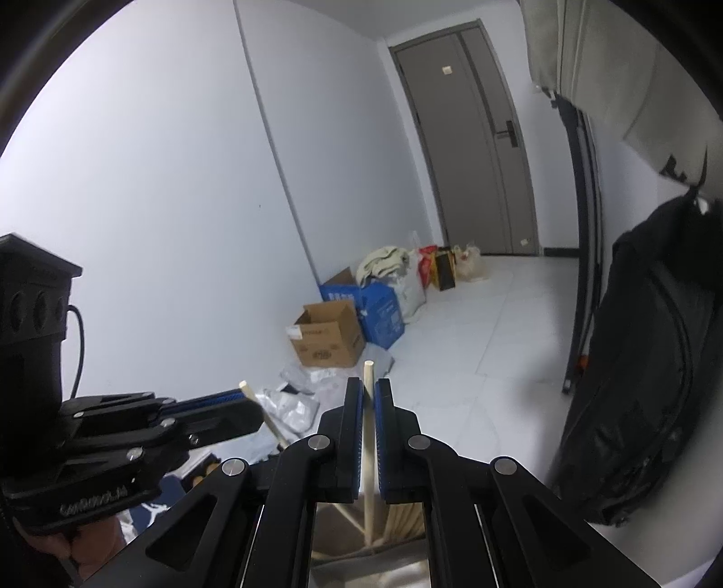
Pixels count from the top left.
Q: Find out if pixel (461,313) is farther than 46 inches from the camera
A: Yes.
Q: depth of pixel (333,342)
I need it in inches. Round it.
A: Approx. 42 inches.
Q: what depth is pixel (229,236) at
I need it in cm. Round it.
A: Approx. 95 centimetres.
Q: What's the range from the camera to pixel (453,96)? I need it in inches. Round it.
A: Approx. 63 inches.
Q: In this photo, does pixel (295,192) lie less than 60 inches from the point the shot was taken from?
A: Yes.
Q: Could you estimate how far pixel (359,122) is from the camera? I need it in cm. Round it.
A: Approx. 150 centimetres.
